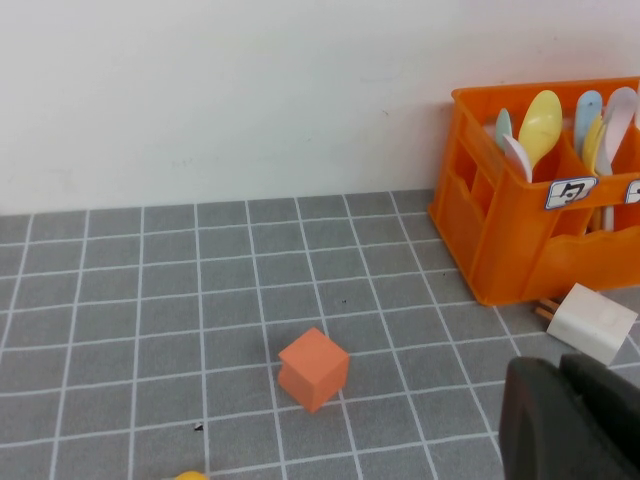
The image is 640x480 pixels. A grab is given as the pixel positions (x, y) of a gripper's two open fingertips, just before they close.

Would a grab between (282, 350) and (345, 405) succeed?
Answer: Yes

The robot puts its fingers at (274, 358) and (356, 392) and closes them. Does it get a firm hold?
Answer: Yes

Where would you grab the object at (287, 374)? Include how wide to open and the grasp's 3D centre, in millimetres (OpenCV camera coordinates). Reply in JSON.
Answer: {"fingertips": [[266, 385], [360, 376]], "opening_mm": 70, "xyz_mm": [-2, 99, 449]}

